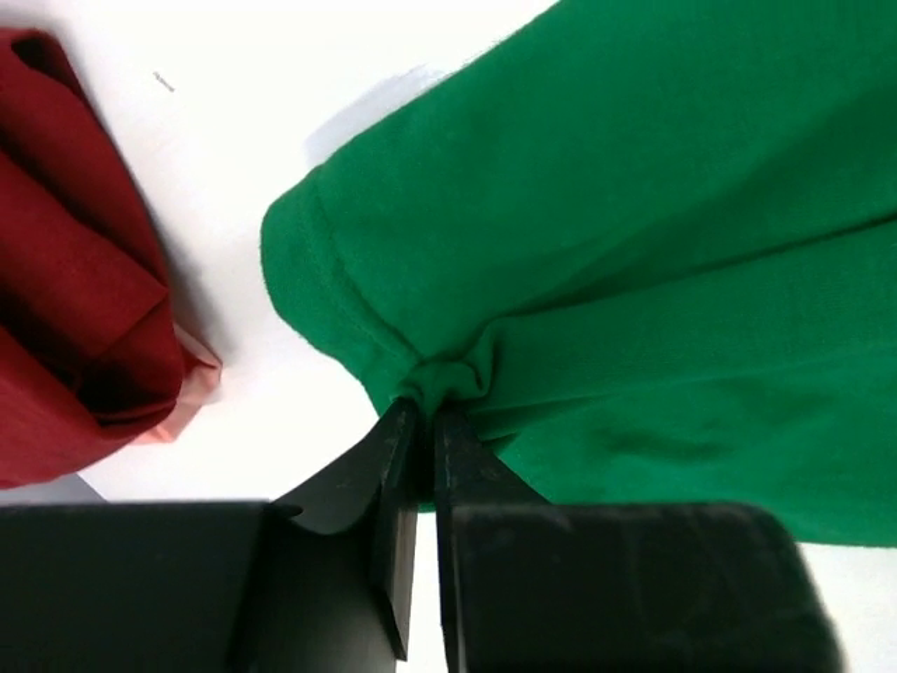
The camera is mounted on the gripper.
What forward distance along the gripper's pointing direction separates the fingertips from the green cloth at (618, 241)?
The green cloth at (618, 241) is 1.3 centimetres ahead.

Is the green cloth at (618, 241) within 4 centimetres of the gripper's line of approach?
No

